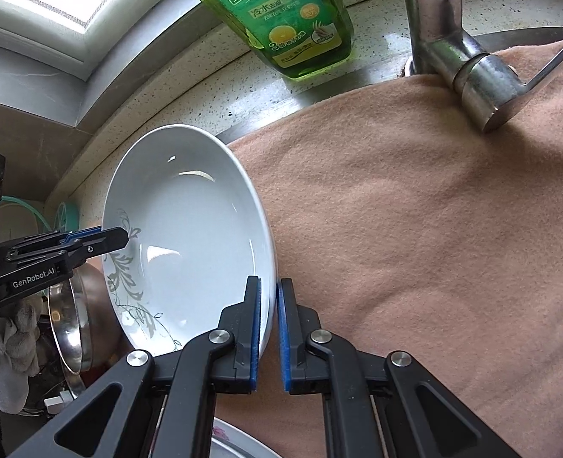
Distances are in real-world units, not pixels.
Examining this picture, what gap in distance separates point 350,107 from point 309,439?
24.2 cm

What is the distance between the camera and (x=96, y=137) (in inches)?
12.54

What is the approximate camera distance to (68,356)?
0.731 feet

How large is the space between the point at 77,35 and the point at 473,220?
0.526 m

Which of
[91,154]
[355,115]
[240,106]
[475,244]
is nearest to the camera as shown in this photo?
[475,244]

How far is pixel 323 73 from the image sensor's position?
0.688 ft

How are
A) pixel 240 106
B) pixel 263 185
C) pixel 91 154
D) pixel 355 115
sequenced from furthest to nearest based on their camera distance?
1. pixel 91 154
2. pixel 240 106
3. pixel 263 185
4. pixel 355 115

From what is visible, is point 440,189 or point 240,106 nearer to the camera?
point 440,189

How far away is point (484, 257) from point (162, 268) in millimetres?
222

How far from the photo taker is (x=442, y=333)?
123 mm

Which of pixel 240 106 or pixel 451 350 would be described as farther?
pixel 240 106

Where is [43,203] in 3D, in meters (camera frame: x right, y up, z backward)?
(-0.617, 0.057, -0.467)

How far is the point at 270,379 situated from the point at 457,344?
12.8cm

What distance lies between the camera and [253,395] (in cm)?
17.2

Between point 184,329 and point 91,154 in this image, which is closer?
point 184,329

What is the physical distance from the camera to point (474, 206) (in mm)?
121

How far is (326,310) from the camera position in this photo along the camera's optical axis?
0.512 ft

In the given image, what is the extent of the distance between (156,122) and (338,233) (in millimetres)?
303

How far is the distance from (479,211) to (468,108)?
0.194 feet

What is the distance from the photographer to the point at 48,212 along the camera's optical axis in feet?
1.558

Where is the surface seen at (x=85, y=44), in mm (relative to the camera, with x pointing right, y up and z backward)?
(-305, 291, -245)

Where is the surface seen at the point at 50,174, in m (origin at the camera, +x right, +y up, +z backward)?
(-0.476, 0.109, -0.376)

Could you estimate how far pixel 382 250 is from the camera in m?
0.145
